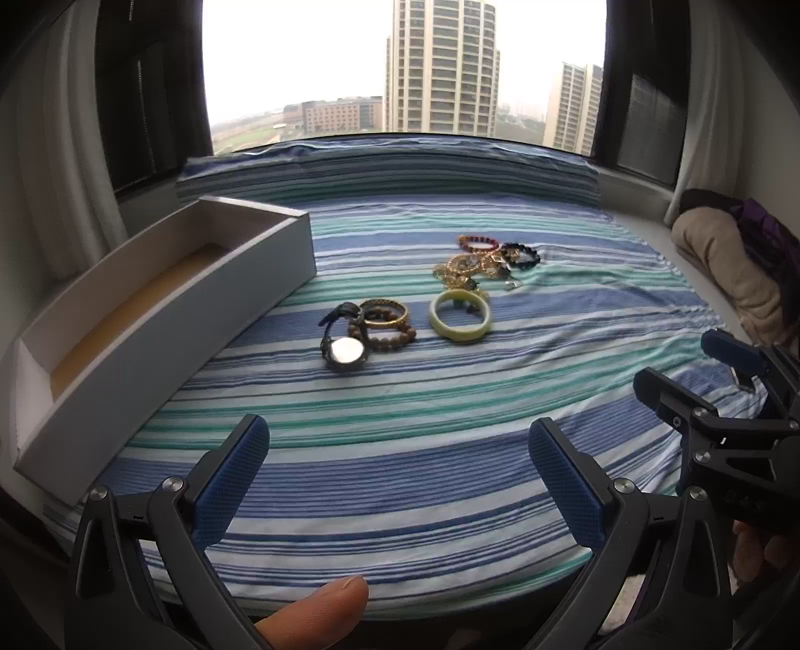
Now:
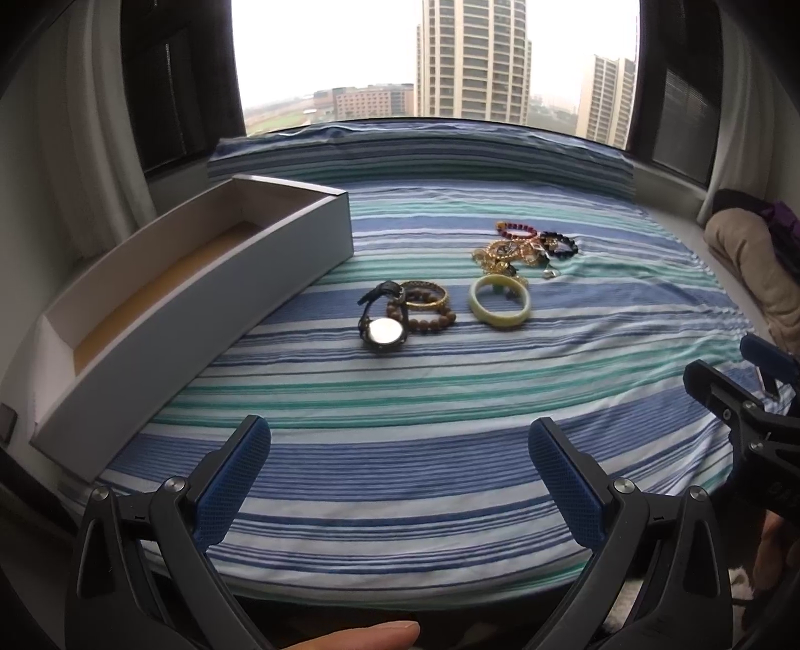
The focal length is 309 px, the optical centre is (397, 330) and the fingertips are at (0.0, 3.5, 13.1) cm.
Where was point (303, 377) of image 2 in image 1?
[269, 398]
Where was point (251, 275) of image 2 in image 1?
[216, 299]
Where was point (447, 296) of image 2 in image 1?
[407, 313]
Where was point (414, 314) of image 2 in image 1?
[375, 332]
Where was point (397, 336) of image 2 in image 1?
[359, 355]
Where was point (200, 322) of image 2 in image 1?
[169, 347]
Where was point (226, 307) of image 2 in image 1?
[193, 331]
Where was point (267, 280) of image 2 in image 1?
[232, 304]
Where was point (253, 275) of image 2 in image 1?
[218, 299]
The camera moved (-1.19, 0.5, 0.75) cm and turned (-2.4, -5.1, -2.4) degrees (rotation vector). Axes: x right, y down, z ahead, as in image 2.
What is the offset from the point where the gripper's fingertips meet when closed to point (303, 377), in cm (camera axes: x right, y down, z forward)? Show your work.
Same point in image 1: (269, 398)
Lens distortion: small
With the camera's turn undone = (269, 398) rotated by (2.4, 5.1, 2.4) degrees = (299, 378)
Parallax in x = 299 - 303 = -4 px, too small to triangulate
Depth by eye: about 28.5 cm
Right of the camera: about -9.1 cm
Down from the camera: about 4.5 cm
From the fingertips = (right, down, depth) - fingertips = (-9.1, 4.5, 28.5) - (0.0, 3.5, 13.1) = (-9.1, 1.0, 15.4) cm
Between the fingers? no
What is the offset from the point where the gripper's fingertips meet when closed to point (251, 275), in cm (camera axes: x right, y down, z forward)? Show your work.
Same point in image 1: (216, 299)
Lens distortion: too large to triangulate
Depth by eye: about 29.9 cm
Right of the camera: about -15.5 cm
Down from the camera: about -5.9 cm
From the fingertips = (right, down, depth) - fingertips = (-15.5, -5.9, 29.9) - (0.0, 3.5, 13.1) = (-15.5, -9.4, 16.8) cm
Between the fingers? no
